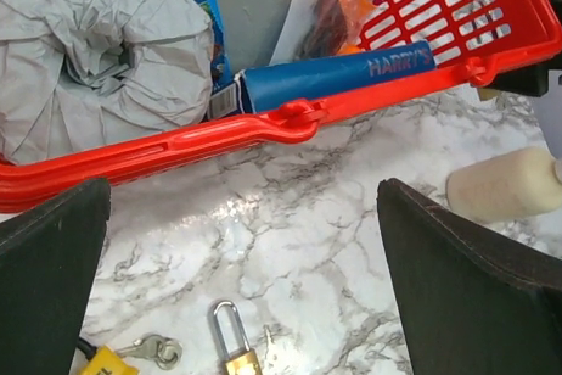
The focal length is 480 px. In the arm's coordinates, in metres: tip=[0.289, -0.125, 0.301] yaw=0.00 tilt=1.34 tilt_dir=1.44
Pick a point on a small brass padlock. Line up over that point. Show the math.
Small brass padlock: pixel (241, 364)
Going straight down, the gripper lands at: (83, 283)
Offset right in the picture ≈ 0.138 m
Offset up in the picture ≈ -0.060 m
Picture right, in the arm's axes = (cos(yaw), sin(yaw)) = (cos(0.00), sin(0.00)) = (1.000, 0.000)
Picture up, in the arm's axes = (-sin(yaw), cos(yaw)) = (0.000, 1.000)
Move = offset right × picture right + offset up × picture up = 0.138 × (1.000, 0.000) + (-0.060) × (0.000, 1.000) = (0.138, -0.060) m
New position = tip + move = (0.289, -0.125) + (0.138, -0.060) = (0.427, -0.185) m
Distance to move = √(0.138² + (-0.060)²) = 0.150 m
Lined up to begin with (within 0.02 m)? 0.150 ≥ 0.02, so no
